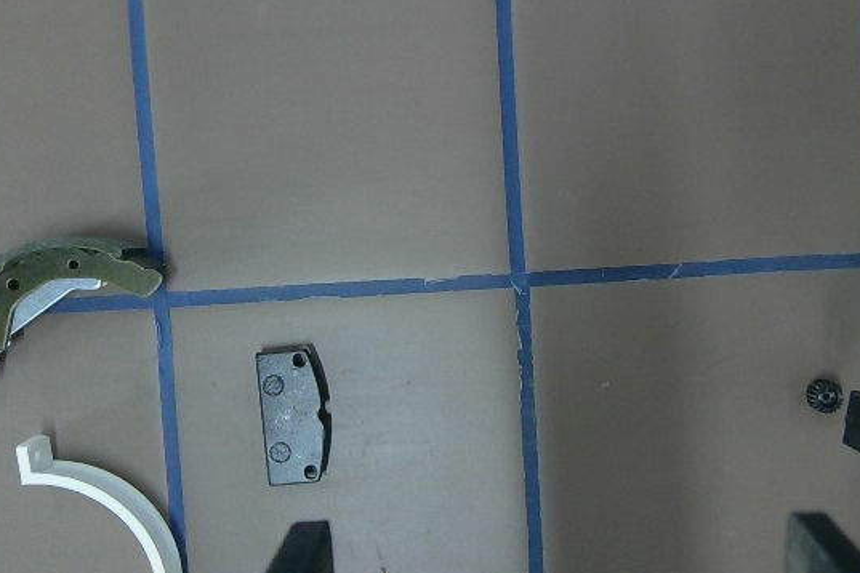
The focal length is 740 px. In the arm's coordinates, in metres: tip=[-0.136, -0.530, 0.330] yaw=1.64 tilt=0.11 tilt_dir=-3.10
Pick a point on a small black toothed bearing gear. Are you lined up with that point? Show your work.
Small black toothed bearing gear: pixel (823, 392)
Spot straight below the gripper: (517, 350)
Gap right in the image: about 0.202 m
Gap up in the image: about -0.030 m
Image right, in the arm's axes = (cos(yaw), sin(yaw)) = (cos(1.64), sin(1.64)) = (-0.069, 0.998)
Image up, in the arm's axes = (-sin(yaw), cos(yaw)) = (-0.998, -0.069)
Move = gap right * image right + gap up * image up = 0.202 * (-0.069, 0.998) + (-0.030) * (-0.998, -0.069) = (0.016, 0.204) m
New position = tip + move = (-0.136, -0.530) + (0.016, 0.204) = (-0.120, -0.326) m
Distance to move = sqrt(0.016^2 + 0.204^2) = 0.205 m
Lined up (within 0.02 m)? 0.205 >= 0.02, so no
